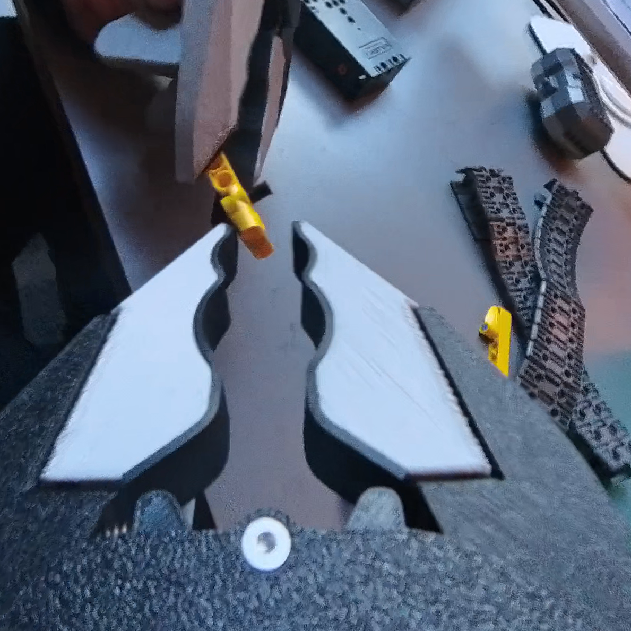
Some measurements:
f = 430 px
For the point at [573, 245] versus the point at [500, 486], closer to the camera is the point at [500, 486].
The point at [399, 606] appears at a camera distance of 5cm.
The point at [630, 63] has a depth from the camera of 37cm.
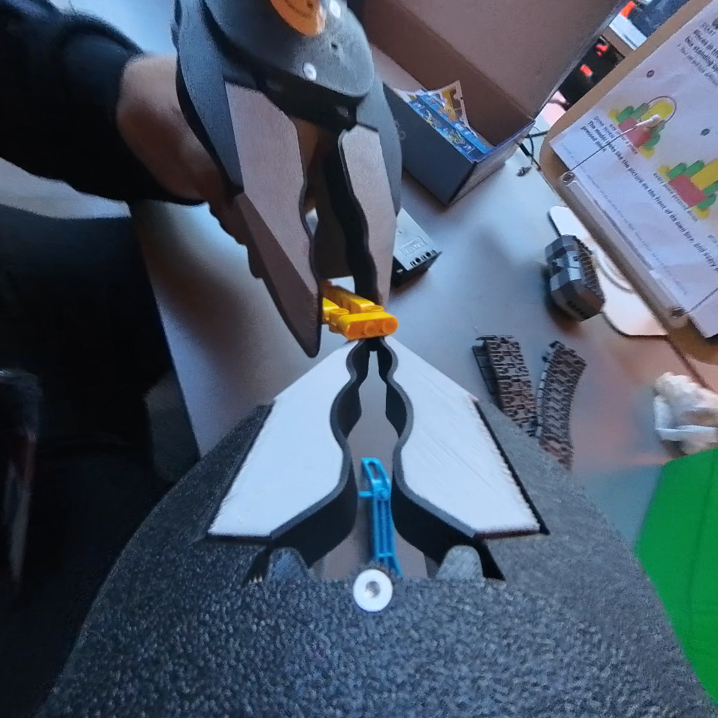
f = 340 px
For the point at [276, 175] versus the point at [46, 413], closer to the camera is the point at [276, 175].
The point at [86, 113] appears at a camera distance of 19cm.
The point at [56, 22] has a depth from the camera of 19cm.
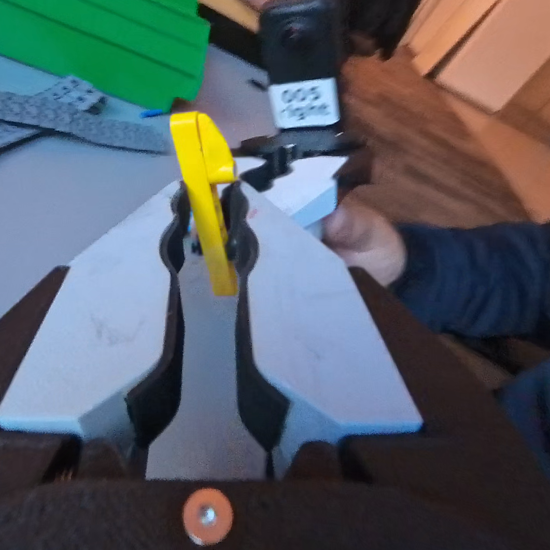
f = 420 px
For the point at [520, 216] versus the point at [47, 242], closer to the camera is the point at [47, 242].
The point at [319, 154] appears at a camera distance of 23cm.
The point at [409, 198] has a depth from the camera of 247cm.
